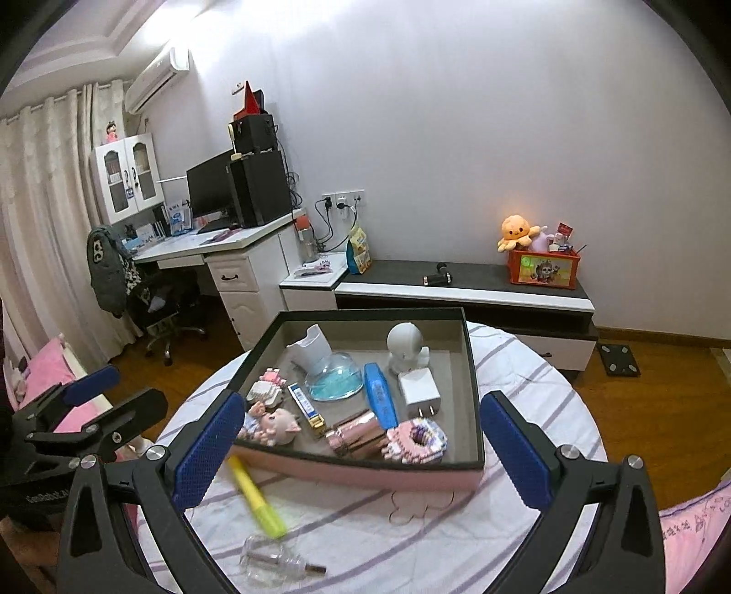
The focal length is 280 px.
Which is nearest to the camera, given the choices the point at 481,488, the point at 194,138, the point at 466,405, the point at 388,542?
the point at 388,542

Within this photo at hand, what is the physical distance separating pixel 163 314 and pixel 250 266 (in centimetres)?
93.6

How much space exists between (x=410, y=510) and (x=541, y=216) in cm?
134.8

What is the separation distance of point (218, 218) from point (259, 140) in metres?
0.75

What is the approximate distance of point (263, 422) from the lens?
0.27m

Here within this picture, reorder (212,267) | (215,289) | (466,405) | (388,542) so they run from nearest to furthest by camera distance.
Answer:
(388,542) < (466,405) < (212,267) < (215,289)

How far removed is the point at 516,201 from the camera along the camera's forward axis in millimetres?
1090

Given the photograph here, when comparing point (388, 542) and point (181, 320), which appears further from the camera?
point (181, 320)

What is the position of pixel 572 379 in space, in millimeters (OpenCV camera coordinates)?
(1017, 313, 1042)

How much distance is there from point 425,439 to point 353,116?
55.25 inches

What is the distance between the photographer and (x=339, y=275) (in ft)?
4.33

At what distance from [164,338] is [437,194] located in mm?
2208

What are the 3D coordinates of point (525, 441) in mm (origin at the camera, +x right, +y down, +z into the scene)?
(52, 40, 71)

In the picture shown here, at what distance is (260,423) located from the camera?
26.8 cm

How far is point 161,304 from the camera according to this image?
1510 millimetres

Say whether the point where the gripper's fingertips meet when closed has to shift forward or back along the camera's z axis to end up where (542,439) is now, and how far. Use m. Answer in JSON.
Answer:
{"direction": "back", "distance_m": 0.060}

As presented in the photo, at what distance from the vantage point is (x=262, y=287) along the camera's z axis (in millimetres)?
1253

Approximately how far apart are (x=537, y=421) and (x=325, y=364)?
0.880 feet

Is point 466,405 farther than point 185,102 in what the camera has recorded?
No

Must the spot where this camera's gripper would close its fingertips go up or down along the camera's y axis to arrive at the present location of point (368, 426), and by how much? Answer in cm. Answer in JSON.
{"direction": "down", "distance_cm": 6.7}

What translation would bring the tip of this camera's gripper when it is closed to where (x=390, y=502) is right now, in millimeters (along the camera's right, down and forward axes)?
(27, 137, 86)

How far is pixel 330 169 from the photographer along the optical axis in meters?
1.33

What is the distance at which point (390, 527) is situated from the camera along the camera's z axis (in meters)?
0.19

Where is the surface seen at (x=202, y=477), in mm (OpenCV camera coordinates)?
(-50, 52, 68)

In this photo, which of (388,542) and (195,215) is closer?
(388,542)

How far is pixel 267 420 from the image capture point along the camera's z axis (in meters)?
0.27

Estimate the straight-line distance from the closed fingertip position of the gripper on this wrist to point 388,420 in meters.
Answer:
0.17
